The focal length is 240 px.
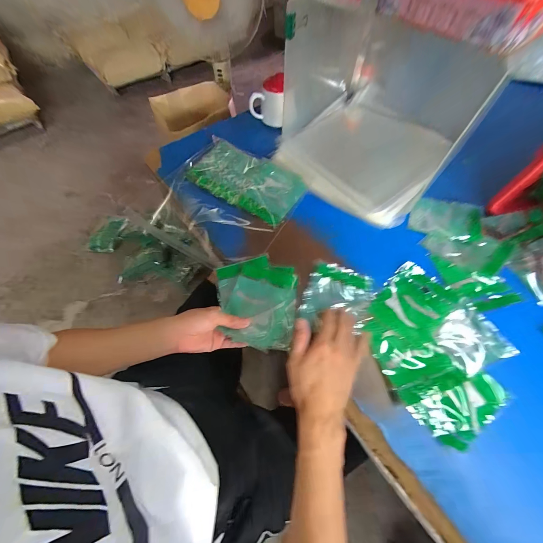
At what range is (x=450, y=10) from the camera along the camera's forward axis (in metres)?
0.277

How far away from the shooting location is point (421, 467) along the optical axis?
31.2cm

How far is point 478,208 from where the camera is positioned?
0.498 metres

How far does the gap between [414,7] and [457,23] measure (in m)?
0.055

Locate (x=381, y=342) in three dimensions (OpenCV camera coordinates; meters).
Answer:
(0.177, 0.115, 0.386)

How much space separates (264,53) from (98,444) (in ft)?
7.170

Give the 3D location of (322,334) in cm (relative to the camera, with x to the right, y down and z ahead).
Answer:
(7.4, 9.2, 34.7)

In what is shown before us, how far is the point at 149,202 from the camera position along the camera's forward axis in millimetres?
1673

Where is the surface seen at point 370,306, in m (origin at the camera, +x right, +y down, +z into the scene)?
(0.174, 0.061, 0.419)

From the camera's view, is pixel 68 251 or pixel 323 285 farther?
pixel 68 251

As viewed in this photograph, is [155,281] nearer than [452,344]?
No

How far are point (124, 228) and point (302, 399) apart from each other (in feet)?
4.739

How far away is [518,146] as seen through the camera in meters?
0.788

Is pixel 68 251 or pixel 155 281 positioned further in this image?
pixel 68 251

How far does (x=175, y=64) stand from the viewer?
2.052m

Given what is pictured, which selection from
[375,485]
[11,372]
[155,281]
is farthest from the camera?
[155,281]

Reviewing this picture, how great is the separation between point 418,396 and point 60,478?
0.416 meters

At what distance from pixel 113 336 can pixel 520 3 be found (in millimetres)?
651

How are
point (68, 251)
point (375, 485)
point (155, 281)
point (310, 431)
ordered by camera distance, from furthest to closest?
point (68, 251), point (155, 281), point (375, 485), point (310, 431)

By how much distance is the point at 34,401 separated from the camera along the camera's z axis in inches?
8.90

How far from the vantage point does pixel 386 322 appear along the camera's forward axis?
1.321ft

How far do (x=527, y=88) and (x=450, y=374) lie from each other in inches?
33.29

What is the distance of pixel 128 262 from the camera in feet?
4.250
